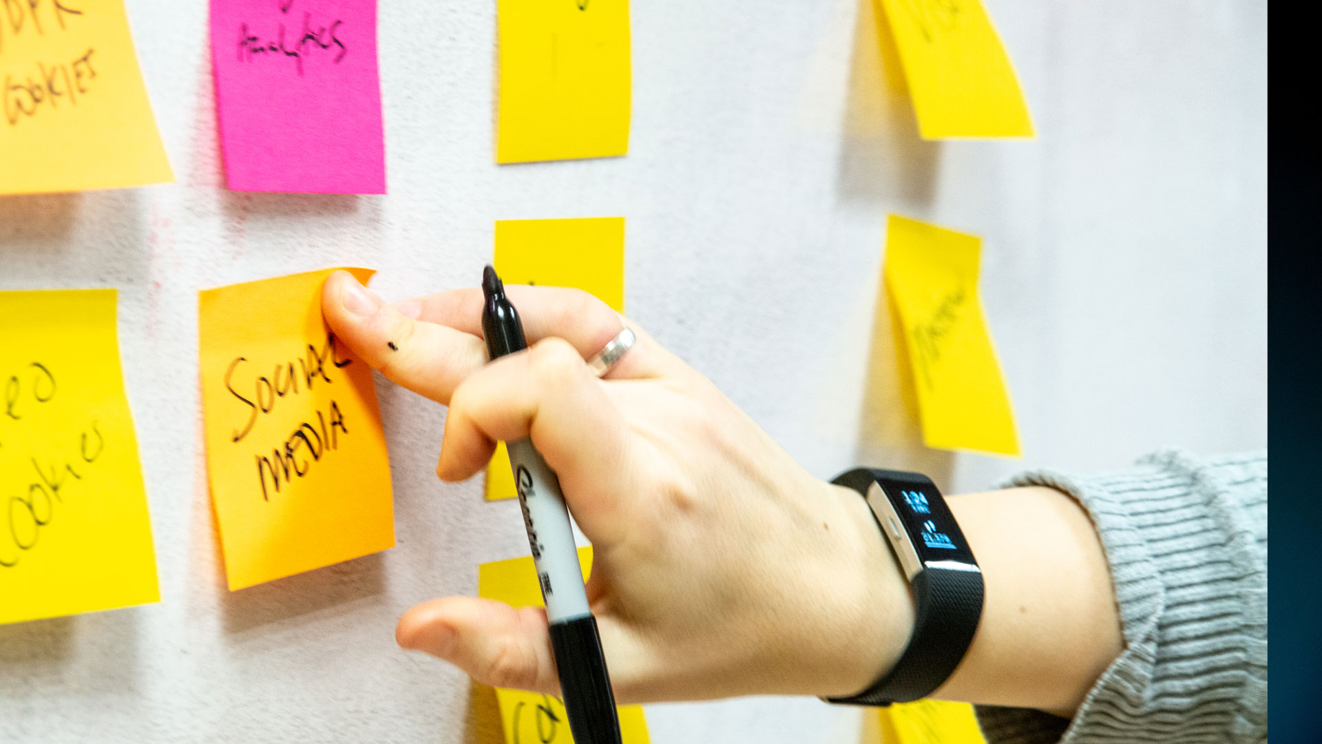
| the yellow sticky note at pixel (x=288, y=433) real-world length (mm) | 75 |
